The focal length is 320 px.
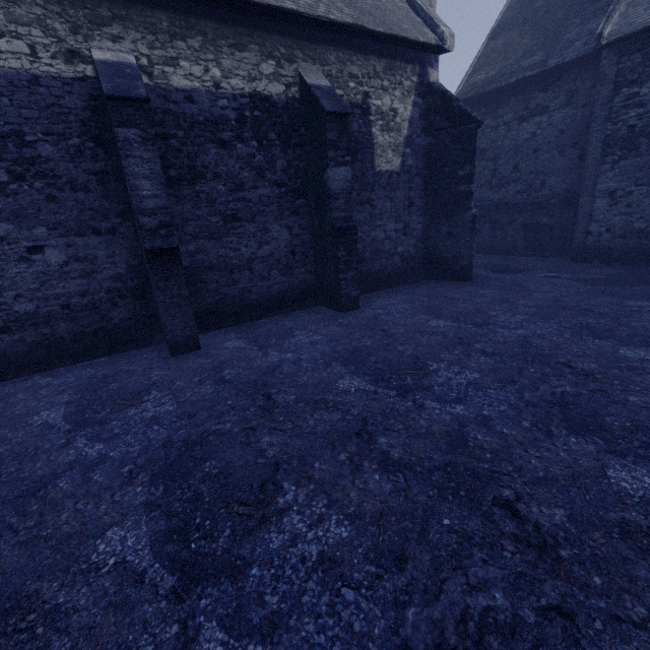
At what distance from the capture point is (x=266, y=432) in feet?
13.7

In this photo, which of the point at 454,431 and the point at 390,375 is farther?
the point at 390,375

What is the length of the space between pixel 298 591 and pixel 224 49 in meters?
9.40

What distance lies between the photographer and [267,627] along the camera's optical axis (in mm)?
2168

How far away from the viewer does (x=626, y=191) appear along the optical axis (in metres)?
10.9

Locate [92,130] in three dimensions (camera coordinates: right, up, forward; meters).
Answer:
(-4.45, 3.73, 6.23)

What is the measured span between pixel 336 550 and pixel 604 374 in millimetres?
4710

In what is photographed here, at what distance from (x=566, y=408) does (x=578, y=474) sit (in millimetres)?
1210

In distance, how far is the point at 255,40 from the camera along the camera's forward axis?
730cm

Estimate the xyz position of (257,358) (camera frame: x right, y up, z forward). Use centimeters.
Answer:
(-134, -65, 645)

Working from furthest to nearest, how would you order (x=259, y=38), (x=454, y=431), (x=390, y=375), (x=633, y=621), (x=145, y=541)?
(x=259, y=38), (x=390, y=375), (x=454, y=431), (x=145, y=541), (x=633, y=621)

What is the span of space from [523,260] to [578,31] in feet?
26.6

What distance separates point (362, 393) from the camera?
4855 millimetres

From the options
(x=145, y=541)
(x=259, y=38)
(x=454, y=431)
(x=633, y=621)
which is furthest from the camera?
(x=259, y=38)

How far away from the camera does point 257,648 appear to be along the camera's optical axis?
206cm

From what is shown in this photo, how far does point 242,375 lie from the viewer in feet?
19.0

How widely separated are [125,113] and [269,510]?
22.1 ft

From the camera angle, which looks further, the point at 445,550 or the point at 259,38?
the point at 259,38

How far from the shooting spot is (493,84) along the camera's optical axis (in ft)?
45.2

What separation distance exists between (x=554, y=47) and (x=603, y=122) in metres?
3.91

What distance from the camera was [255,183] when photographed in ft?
26.3

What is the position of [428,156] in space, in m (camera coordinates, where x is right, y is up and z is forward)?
(3.34, 5.45, 10.54)

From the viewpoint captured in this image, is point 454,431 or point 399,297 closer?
point 454,431
